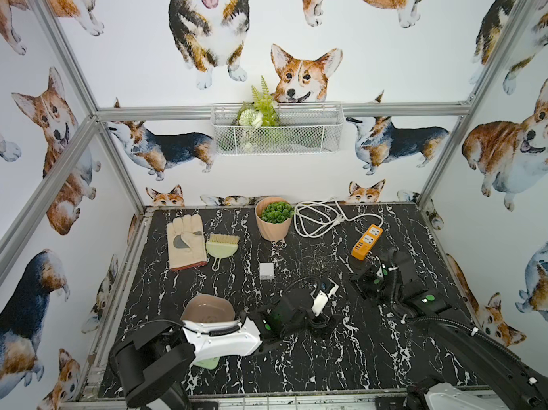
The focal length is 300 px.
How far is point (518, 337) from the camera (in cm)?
81.7
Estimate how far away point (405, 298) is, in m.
0.618
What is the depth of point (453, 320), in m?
0.518
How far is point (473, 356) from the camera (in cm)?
49.4
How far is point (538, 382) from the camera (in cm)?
43.0
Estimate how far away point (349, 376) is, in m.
0.819
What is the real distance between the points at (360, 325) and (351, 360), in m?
0.112
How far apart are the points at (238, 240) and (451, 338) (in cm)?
76.3
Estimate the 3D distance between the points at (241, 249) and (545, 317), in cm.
88.3
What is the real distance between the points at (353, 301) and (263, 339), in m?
0.462
